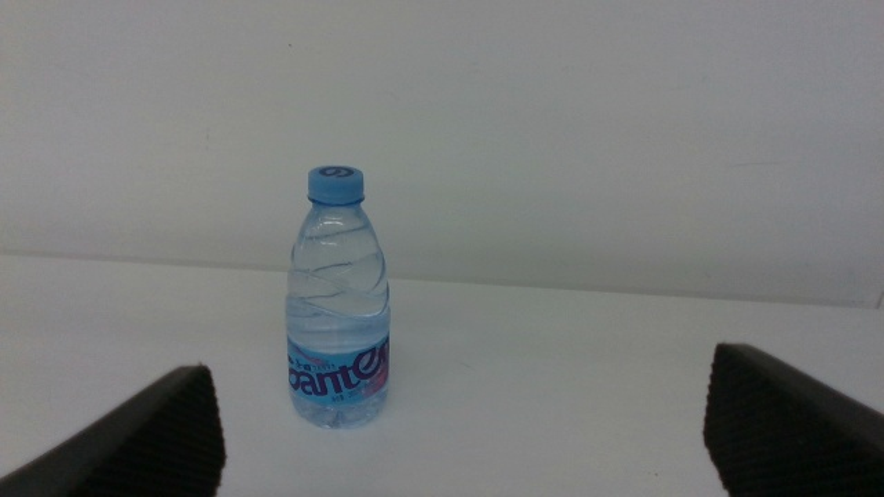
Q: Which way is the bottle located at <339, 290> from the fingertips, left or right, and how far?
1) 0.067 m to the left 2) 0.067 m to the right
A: 1
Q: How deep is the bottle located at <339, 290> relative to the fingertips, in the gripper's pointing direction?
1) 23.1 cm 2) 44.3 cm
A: 1
